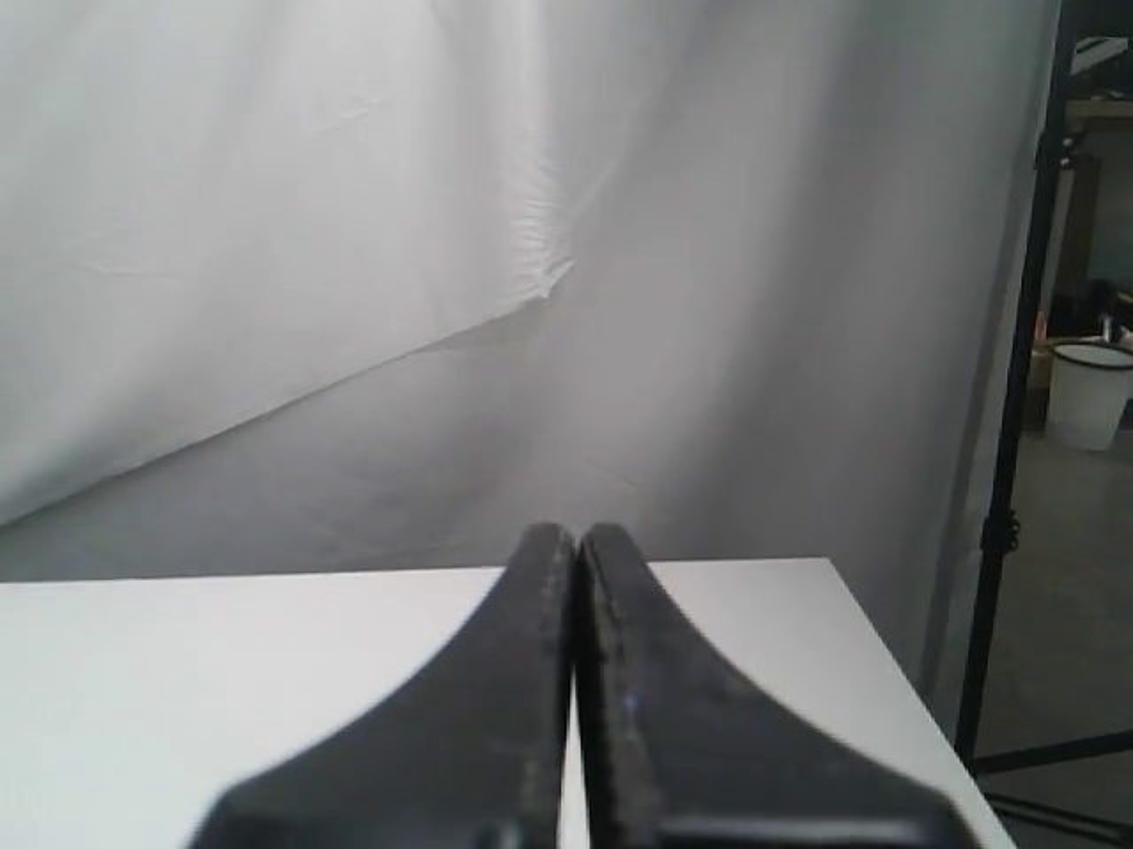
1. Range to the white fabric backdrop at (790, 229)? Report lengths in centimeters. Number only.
91.0
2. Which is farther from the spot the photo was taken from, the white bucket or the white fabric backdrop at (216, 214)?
white bucket
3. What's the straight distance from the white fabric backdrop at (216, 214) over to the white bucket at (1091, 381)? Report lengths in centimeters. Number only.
280.1
